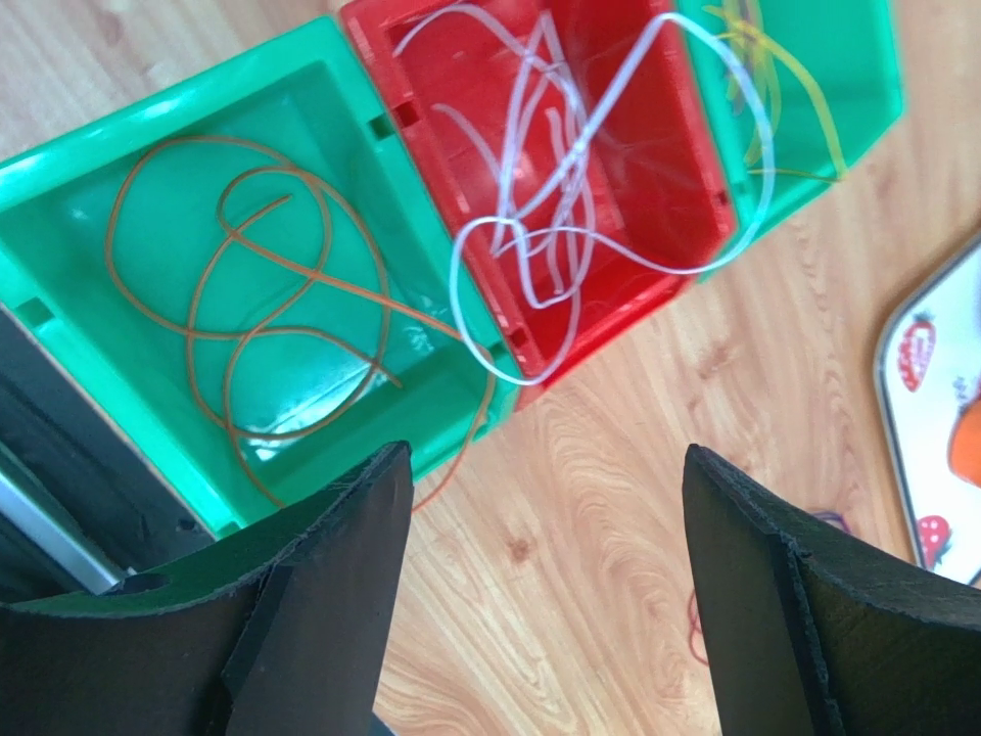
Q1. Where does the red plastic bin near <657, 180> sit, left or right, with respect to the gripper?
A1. right

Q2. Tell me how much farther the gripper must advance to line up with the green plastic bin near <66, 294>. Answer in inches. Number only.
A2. 2.5

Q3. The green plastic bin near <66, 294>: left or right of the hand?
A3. left

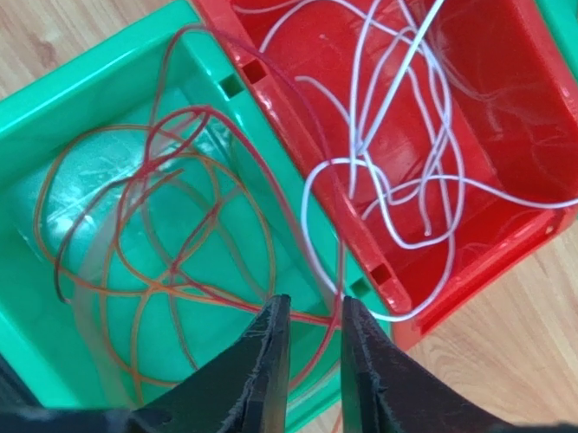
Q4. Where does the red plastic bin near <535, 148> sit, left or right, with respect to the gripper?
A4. right

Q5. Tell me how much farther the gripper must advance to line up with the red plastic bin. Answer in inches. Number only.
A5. 5.1

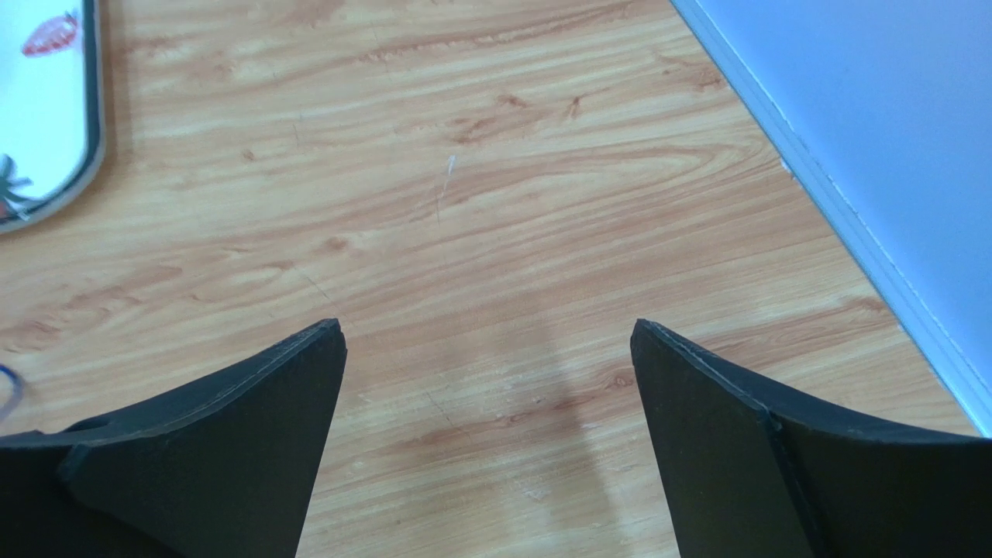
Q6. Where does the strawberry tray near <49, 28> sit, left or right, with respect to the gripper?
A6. left

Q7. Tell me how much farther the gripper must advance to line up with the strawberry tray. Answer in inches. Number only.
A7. 9.8

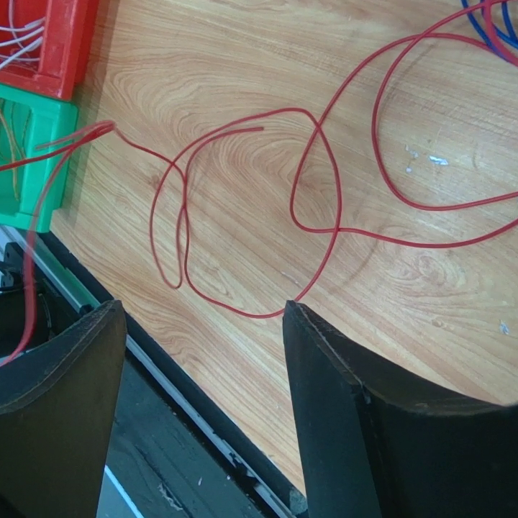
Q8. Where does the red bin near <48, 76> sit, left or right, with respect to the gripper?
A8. left

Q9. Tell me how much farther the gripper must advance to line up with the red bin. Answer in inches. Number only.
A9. 10.0

